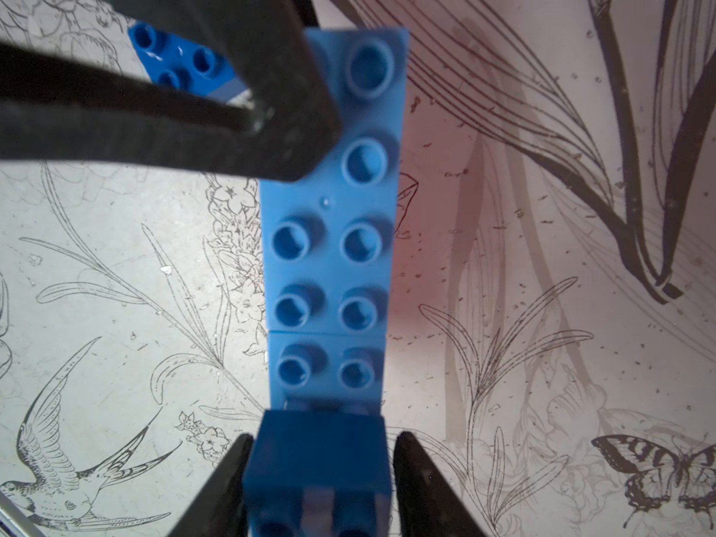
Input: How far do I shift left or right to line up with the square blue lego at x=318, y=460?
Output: 2 millimetres to the left
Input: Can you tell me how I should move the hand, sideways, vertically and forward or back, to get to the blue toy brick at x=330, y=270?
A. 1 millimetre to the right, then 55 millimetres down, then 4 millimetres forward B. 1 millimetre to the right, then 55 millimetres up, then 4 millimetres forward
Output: B
